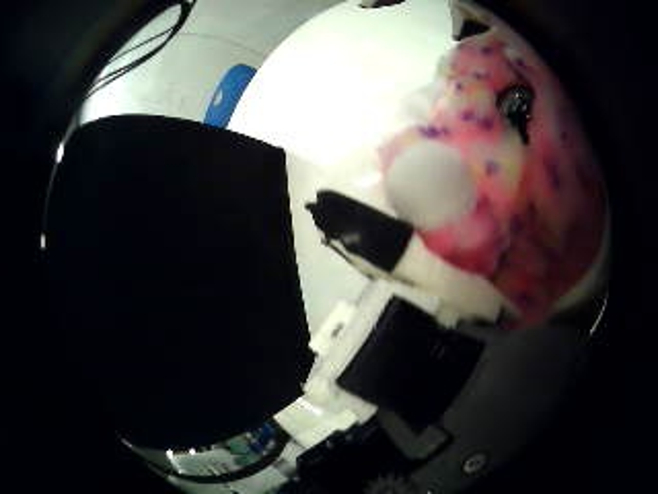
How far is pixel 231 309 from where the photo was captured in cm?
9.1

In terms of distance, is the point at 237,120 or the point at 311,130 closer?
the point at 311,130

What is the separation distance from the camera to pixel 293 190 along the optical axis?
140mm

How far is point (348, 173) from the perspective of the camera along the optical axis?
10.1 cm

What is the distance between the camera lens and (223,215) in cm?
9.7

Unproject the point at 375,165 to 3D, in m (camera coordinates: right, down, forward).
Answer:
(0.030, -0.049, 0.088)

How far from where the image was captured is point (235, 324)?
0.297ft

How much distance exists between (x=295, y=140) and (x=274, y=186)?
55 mm

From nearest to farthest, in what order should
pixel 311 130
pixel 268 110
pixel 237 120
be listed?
pixel 311 130, pixel 268 110, pixel 237 120

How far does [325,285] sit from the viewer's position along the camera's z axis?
0.12 meters

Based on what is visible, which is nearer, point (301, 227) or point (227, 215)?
point (227, 215)

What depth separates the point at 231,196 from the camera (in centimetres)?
10.3

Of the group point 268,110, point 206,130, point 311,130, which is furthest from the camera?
point 268,110

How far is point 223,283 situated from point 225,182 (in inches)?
2.95

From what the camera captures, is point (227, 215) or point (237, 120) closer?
point (227, 215)

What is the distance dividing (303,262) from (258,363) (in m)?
0.09

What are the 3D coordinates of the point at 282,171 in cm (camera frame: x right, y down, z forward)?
(-4.5, -7.2, 14.3)

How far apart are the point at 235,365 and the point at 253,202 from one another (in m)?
0.13

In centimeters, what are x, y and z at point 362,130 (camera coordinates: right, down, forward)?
(2.5, -8.0, 9.2)

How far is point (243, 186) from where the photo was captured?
0.11 metres

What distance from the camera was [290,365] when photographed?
0.373 feet

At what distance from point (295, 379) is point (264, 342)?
0.177 ft

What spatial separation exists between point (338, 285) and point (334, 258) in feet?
0.07
